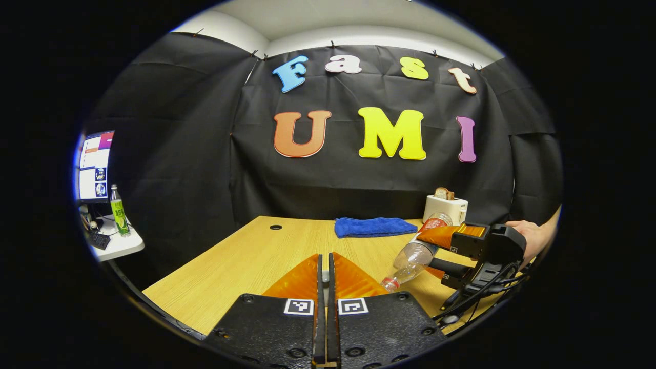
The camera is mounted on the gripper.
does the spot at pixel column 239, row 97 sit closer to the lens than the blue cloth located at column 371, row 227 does Nope
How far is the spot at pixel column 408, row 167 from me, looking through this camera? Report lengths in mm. 739 mm
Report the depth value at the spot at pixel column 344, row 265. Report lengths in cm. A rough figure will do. 12 cm
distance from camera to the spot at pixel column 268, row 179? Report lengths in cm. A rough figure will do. 83 cm
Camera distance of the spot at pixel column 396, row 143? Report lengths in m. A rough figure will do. 0.74 m
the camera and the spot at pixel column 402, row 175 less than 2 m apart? Yep
